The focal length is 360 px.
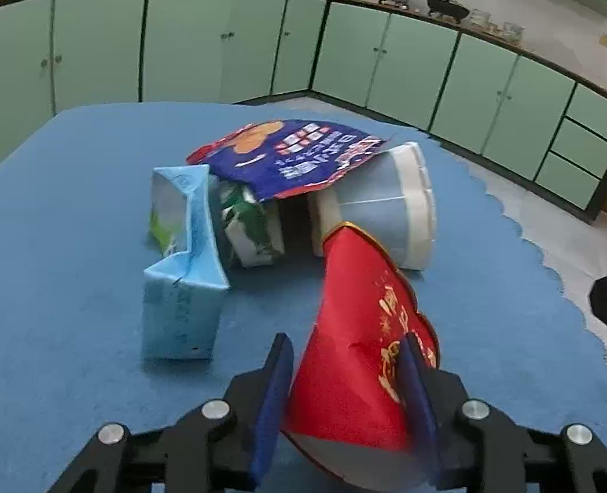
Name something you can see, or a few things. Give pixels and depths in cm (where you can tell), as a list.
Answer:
- paper bucket [385,220]: 20.7 cm
- carton [182,278]: 13.4 cm
- desk [26,342]
- snack bag [292,157]: 20.9 cm
- crushed cup [367,353]: 9.8 cm

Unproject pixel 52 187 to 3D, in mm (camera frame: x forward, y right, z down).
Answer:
(258, -227, -54)

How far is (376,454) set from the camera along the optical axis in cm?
8.7

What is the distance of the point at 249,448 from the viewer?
6.7cm

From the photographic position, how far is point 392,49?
6.350 feet

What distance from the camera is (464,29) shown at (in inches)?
63.62

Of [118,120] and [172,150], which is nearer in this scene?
[172,150]

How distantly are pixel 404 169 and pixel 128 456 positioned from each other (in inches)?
8.06

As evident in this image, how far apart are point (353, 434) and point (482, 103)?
7.016 feet

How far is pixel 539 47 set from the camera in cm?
175.6

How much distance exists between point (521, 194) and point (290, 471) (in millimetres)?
2036

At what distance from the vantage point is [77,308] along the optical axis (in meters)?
0.168

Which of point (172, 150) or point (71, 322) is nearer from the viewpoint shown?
point (71, 322)

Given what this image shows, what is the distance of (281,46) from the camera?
1952 millimetres

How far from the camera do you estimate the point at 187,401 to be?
140mm

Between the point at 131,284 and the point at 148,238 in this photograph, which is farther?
the point at 148,238

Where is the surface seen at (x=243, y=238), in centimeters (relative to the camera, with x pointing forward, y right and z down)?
(17.9, -3.0, -0.4)

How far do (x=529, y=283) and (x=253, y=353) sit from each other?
0.713 feet
